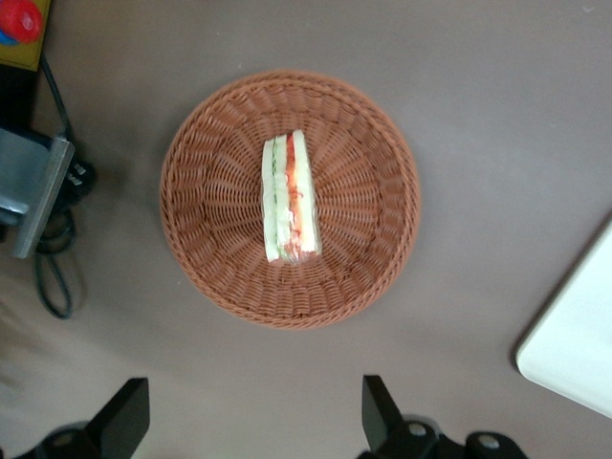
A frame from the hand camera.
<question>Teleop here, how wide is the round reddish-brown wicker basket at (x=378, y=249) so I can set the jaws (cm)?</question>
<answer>Just about 29.4 centimetres.</answer>
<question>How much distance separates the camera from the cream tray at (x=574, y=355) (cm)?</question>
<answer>Somewhere near 49.8 centimetres.</answer>
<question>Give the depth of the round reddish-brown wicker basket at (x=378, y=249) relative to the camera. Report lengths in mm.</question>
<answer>Roughly 453 millimetres from the viewpoint.</answer>
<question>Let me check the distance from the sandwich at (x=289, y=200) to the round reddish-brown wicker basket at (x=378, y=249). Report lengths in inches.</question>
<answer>Somewhere around 5.4 inches.</answer>
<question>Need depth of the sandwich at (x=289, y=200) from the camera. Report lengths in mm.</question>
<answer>Estimated at 379 millimetres.</answer>
